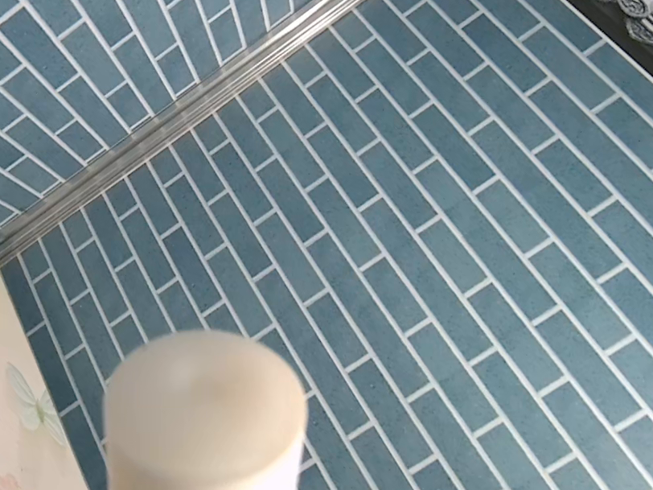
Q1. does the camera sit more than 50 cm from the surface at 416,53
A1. yes

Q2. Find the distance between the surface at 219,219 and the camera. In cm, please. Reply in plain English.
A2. In this image, the depth of the surface at 219,219 is roughly 75 cm.

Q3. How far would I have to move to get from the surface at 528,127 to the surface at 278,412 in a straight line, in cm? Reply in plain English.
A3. A straight line from the surface at 528,127 to the surface at 278,412 would be 76 cm long.

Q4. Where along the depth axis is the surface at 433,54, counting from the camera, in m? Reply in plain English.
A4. The surface at 433,54 has a depth from the camera of 0.79 m.

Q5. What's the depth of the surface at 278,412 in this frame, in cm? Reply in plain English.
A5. Relative to the camera, the surface at 278,412 sits at a depth of 6 cm.

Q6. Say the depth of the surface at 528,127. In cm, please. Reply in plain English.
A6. The camera is separated from the surface at 528,127 by 76 cm.

